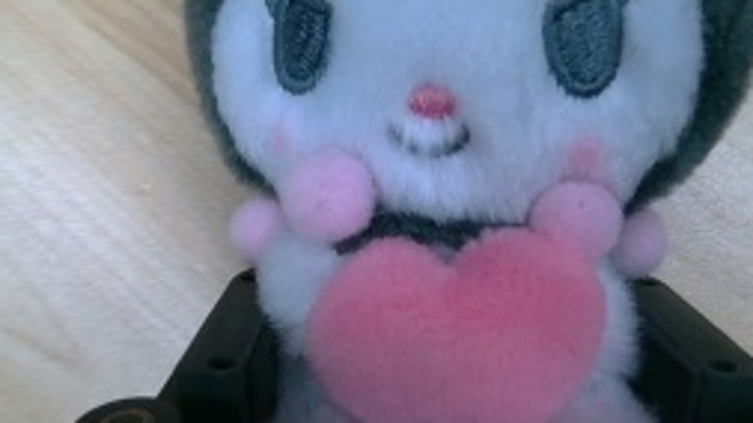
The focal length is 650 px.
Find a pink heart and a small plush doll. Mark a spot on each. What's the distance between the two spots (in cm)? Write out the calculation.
Pink heart: pixel (453, 347), depth: about 5.9 cm
Small plush doll: pixel (471, 87), depth: about 6.0 cm
Offset across the image: about 2.4 cm
Depth offset = 6.0 - 5.9 = 0.1 cm
Straight-line distance = sqrt(offset across the image^2 + depth offset^2) = sqrt(2.4^2 + 0.1^2) = 2.4 cm
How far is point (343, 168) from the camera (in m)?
0.064
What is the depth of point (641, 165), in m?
0.064
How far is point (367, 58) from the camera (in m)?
0.061
